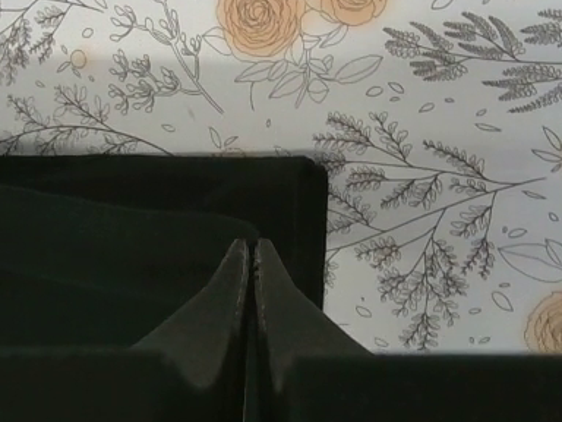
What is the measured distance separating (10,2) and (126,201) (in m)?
0.118

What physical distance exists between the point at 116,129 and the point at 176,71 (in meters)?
0.044

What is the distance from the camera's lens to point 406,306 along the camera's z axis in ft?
0.811

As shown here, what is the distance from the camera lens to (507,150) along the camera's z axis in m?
0.220

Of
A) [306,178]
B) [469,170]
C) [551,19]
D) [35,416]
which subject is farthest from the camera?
[306,178]

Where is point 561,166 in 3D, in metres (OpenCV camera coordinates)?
(0.103, -0.017, 0.215)

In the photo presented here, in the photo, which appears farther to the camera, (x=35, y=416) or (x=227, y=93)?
(x=227, y=93)

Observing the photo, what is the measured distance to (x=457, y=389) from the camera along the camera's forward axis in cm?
3.4

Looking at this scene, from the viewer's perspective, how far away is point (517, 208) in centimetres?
22.4

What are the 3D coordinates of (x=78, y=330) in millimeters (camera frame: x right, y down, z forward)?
(-99, 58, 279)

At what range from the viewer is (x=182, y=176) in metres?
0.265

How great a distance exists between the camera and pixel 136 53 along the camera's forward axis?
0.262m

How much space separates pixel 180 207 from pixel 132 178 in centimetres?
2.9

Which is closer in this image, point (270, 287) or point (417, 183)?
point (270, 287)

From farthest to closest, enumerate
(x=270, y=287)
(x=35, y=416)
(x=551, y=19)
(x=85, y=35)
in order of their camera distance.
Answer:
(x=85, y=35)
(x=551, y=19)
(x=270, y=287)
(x=35, y=416)

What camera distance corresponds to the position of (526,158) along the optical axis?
21.8 centimetres

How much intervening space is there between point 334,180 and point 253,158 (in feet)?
0.121

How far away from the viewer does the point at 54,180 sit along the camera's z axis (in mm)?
290

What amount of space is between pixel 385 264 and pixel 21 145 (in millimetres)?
196

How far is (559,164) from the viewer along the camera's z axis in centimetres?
21.5

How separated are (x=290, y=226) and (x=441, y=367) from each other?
0.711ft

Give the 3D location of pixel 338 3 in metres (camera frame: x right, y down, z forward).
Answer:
(0.023, -0.083, 0.227)
